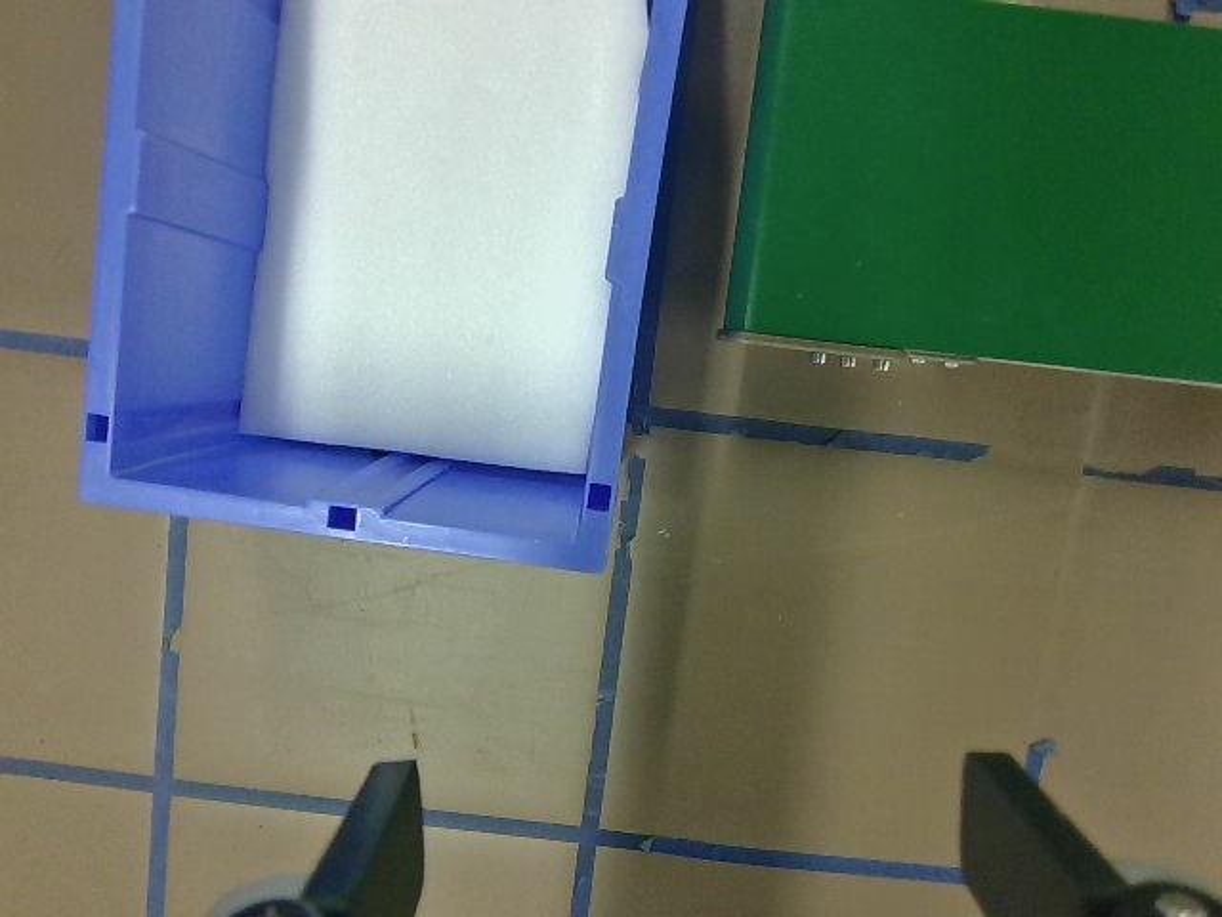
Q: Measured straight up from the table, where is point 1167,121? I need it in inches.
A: 3 inches
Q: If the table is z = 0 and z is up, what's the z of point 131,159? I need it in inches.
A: 5 inches
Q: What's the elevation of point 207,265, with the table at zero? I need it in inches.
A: 3 inches
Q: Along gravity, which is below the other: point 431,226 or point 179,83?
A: Point 431,226
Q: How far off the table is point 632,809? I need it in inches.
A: 0 inches
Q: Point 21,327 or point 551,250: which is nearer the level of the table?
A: Point 21,327
